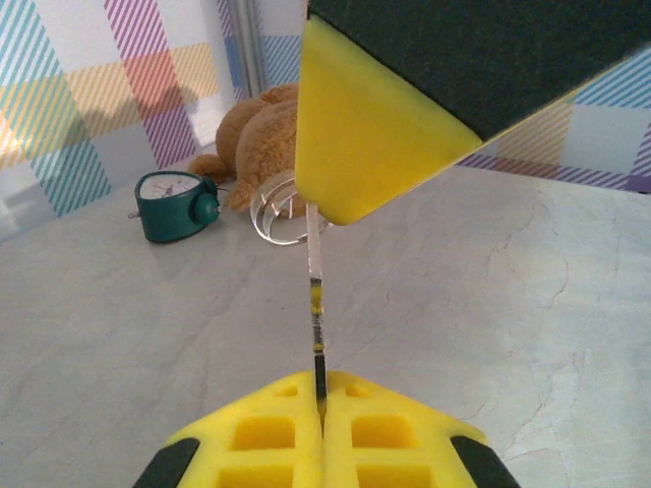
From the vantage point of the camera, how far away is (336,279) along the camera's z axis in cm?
38.1

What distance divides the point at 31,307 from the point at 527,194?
558 millimetres

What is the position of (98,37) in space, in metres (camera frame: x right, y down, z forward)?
(-0.305, -0.286, 0.543)

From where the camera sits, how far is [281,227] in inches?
18.46

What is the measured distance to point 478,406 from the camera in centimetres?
25.9

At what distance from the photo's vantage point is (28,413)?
28.0cm

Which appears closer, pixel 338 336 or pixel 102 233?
pixel 338 336

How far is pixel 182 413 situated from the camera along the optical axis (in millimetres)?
272

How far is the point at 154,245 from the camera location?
456 millimetres

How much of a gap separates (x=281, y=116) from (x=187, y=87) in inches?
13.34

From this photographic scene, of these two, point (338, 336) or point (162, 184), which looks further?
point (162, 184)

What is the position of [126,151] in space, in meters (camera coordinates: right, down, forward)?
(-0.298, -0.144, 0.613)

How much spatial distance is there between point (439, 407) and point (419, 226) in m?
0.231

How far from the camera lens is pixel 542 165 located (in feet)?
1.952

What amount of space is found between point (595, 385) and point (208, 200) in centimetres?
39.2

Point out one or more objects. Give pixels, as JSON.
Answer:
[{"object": "thin metal key", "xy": [316, 305]}]

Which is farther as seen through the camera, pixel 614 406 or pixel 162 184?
pixel 162 184

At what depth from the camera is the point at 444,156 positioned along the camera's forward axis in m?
0.061
